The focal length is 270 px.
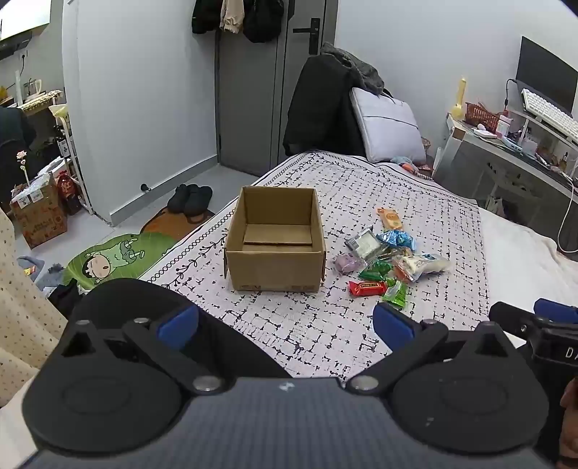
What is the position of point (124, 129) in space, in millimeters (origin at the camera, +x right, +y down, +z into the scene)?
(-826, -565, 1103)

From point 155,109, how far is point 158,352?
1535mm

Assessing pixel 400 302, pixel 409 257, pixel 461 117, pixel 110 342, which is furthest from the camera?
pixel 461 117

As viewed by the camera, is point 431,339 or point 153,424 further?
point 431,339

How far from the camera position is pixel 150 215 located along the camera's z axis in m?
1.339

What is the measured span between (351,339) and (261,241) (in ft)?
0.870

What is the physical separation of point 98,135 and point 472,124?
1633 mm

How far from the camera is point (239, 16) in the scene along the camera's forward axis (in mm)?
1023

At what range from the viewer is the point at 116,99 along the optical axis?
3.227 feet

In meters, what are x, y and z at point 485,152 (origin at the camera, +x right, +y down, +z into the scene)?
(0.900, -0.397, 0.921)

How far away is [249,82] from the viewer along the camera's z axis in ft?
4.591

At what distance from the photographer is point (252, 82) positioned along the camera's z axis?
1393 millimetres

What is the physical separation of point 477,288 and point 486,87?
96.0cm

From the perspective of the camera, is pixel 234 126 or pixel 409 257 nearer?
pixel 409 257

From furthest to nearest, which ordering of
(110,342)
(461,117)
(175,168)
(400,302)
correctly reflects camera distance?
1. (175,168)
2. (461,117)
3. (400,302)
4. (110,342)

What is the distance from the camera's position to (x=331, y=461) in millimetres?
35

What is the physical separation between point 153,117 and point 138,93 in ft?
0.587

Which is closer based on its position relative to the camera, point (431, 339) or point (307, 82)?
point (431, 339)

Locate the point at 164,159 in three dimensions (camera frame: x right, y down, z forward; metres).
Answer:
(-0.721, -0.481, 1.432)

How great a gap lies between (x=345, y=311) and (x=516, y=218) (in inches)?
42.24

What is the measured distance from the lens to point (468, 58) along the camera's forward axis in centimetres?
76.1

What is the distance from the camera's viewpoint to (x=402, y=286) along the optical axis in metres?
0.429

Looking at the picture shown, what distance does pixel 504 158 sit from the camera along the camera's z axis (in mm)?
614
